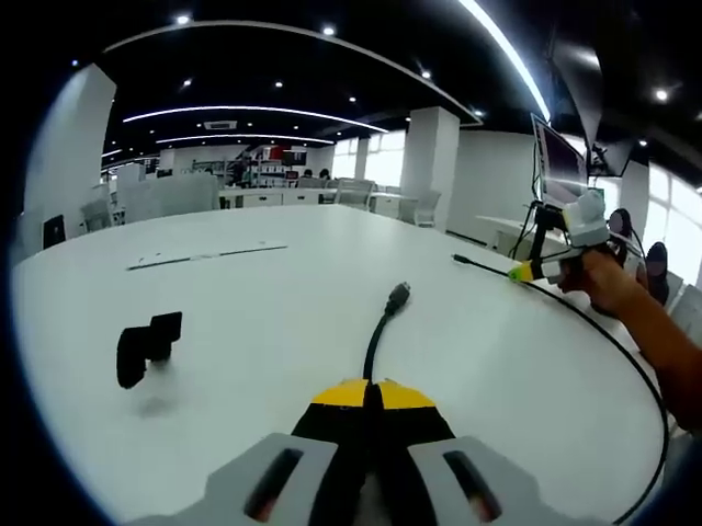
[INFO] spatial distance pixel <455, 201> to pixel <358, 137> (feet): 10.7
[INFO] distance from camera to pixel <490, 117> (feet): 11.0
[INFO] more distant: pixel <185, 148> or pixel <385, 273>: pixel <185, 148>
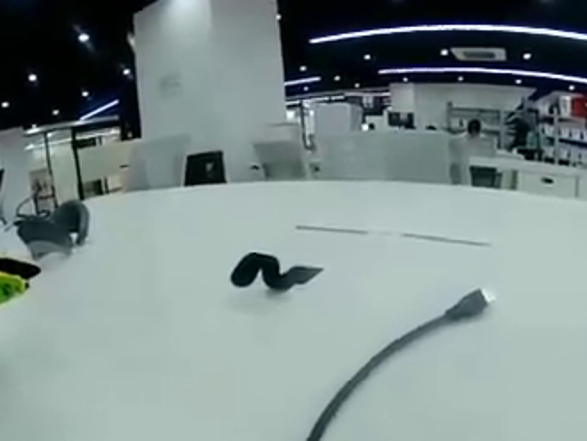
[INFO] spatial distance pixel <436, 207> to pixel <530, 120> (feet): 18.6
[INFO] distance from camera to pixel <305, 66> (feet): 19.7
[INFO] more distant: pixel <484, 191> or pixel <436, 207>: pixel <484, 191>
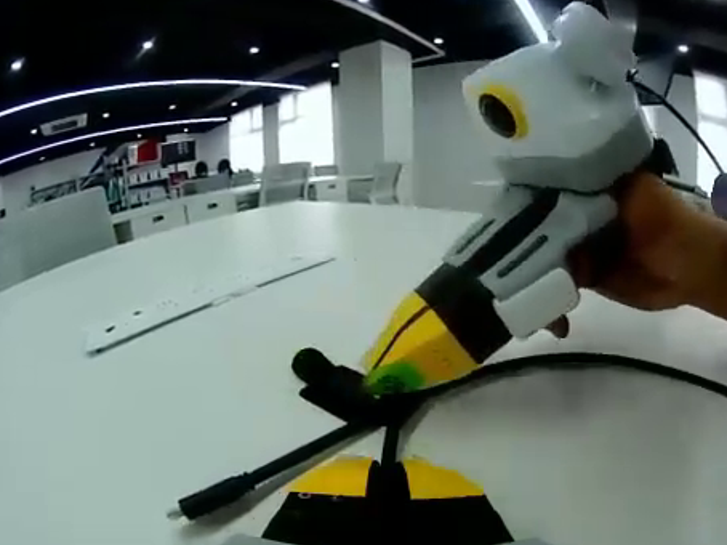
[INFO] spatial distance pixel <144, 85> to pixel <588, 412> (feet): 18.5
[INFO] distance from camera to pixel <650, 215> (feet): 0.3
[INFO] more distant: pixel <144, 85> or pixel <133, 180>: pixel <133, 180>
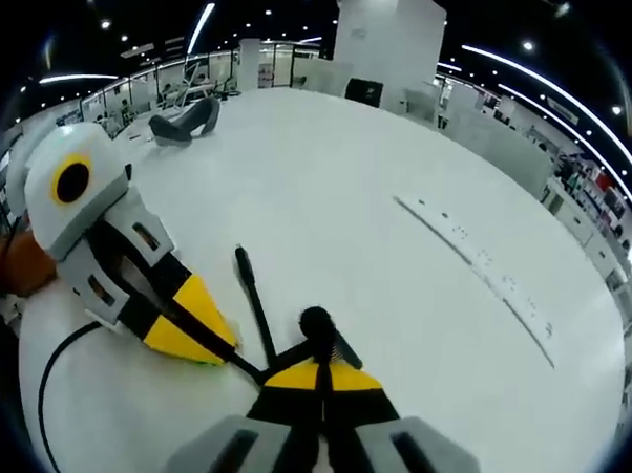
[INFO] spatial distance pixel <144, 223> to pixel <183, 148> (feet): 1.2
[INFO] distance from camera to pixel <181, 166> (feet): 1.0
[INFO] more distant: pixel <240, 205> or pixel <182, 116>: pixel <182, 116>
